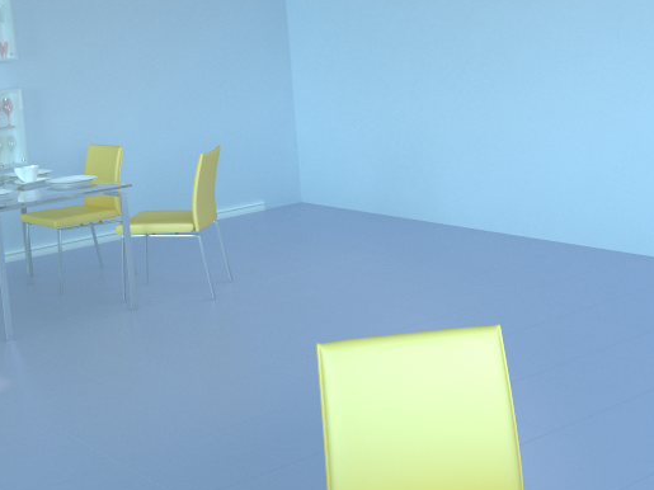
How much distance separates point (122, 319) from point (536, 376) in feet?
6.56

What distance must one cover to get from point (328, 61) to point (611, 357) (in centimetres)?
380

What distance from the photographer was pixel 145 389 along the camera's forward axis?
4.13m

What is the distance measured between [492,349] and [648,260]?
3657mm

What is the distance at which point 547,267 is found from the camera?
556cm

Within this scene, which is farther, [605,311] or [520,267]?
[520,267]

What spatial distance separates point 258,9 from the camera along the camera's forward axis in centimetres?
757

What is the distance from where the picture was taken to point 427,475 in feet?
6.90

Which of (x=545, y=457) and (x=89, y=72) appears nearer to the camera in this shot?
(x=545, y=457)

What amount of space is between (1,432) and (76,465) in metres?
0.46

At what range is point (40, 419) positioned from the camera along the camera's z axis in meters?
3.88

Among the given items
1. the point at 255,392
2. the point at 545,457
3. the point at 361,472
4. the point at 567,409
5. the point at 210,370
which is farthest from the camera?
the point at 210,370

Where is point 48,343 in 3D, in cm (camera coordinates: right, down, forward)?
(-119, 42, 481)

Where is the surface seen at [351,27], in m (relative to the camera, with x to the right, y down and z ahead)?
(0.16, -1.40, 7.18)

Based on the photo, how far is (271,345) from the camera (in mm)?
4563

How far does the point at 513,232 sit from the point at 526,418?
284cm

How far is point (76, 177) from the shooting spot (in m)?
5.49

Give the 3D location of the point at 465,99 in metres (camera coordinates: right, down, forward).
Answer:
(0.79, -0.83, 6.47)

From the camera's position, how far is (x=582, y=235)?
5965mm

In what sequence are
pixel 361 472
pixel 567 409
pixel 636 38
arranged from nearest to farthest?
1. pixel 361 472
2. pixel 567 409
3. pixel 636 38

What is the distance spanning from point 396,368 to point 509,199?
436 centimetres

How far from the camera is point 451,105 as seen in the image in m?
6.57
